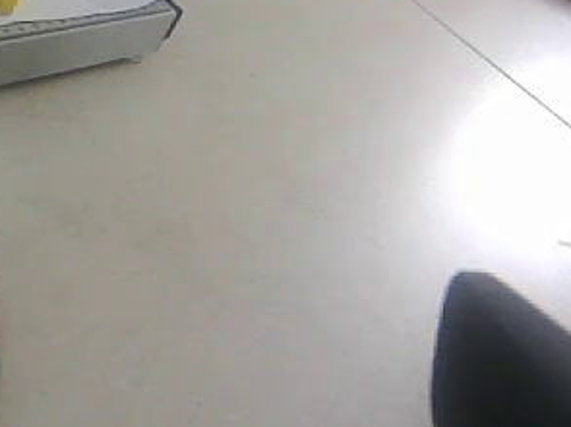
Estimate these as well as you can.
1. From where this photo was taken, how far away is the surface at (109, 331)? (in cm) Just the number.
40.7
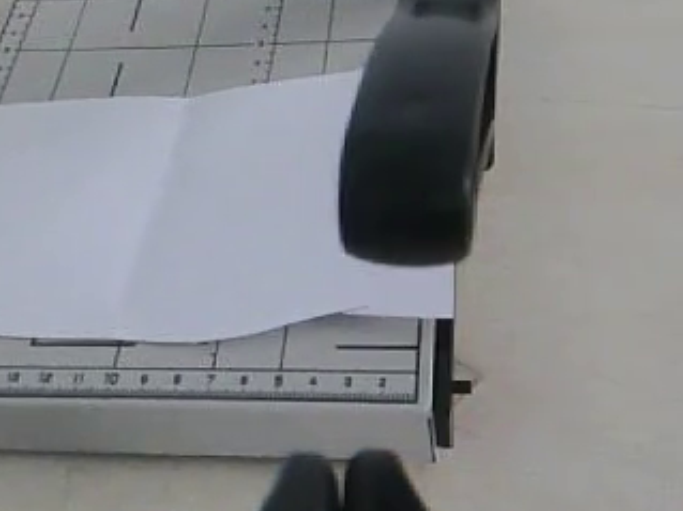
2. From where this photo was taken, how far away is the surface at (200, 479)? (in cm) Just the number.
32.8
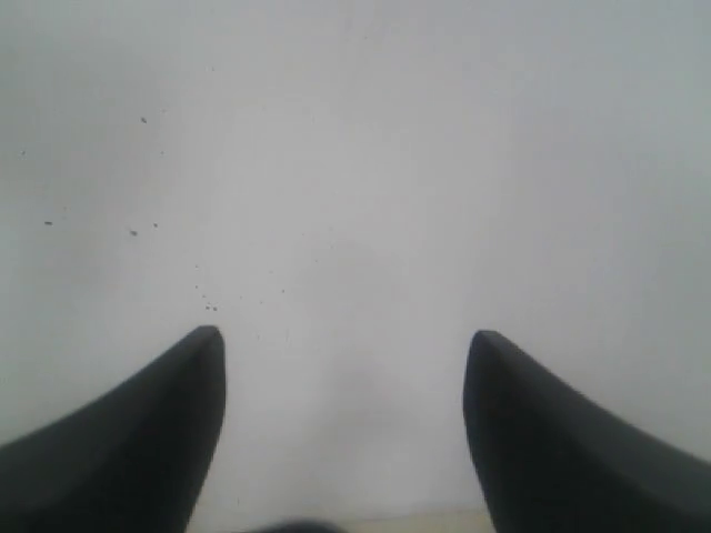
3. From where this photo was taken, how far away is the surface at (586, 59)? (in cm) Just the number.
80.6
